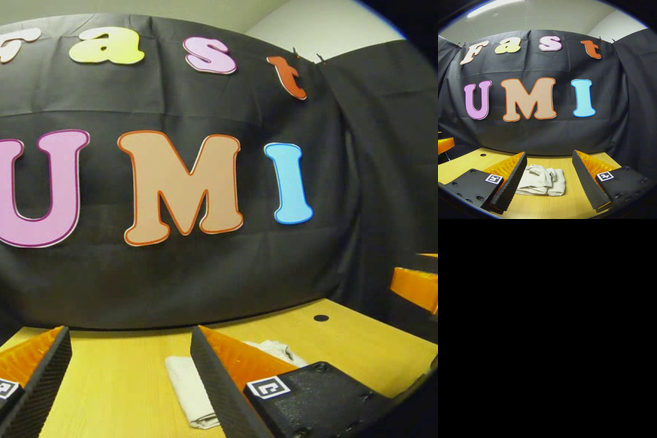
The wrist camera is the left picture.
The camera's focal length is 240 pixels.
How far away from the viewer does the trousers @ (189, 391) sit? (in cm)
36.3 cm
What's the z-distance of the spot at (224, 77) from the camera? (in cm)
62.5 cm
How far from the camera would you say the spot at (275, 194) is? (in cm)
71.0 cm
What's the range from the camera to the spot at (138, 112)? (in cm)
49.8 cm
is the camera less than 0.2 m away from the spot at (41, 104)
no
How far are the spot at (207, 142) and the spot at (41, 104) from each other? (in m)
0.426 m
